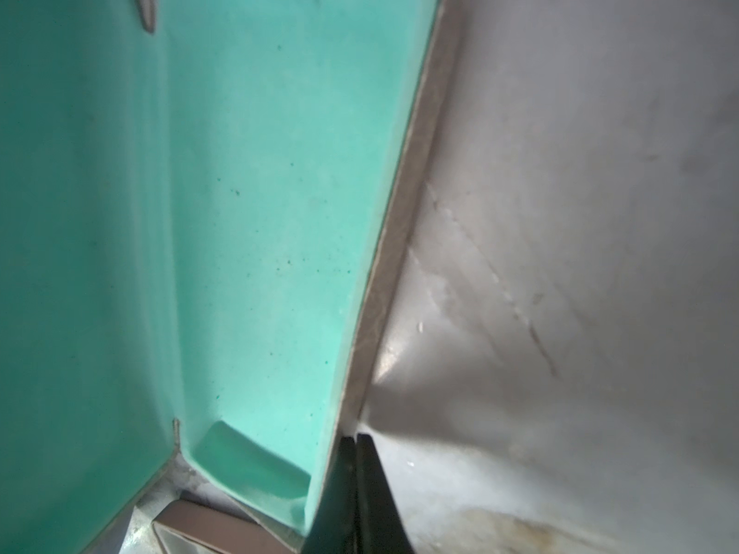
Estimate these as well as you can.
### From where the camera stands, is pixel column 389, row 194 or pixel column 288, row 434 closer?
Pixel column 389, row 194

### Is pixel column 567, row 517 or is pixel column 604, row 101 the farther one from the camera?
Pixel column 567, row 517

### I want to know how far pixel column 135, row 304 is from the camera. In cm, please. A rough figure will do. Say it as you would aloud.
Eleven centimetres

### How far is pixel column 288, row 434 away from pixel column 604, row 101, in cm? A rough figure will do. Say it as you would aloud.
Thirteen centimetres

